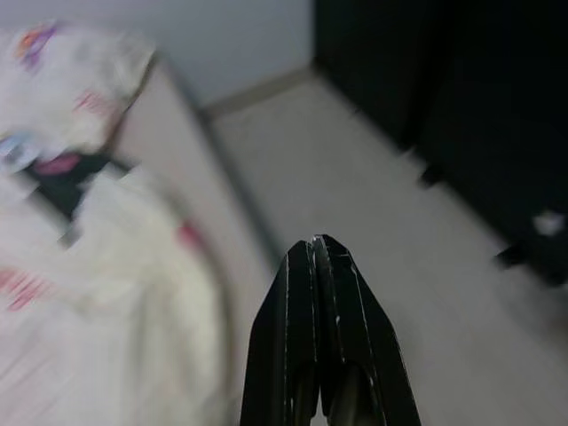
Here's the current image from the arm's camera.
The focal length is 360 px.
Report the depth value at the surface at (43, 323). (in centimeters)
Approximately 39.9 cm
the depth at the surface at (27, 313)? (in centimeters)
Approximately 41.0 cm
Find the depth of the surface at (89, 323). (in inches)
Approximately 15.3 in
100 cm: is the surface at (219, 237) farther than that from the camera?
No
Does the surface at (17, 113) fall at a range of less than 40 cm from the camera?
No
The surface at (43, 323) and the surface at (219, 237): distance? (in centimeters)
Approximately 22.3 cm
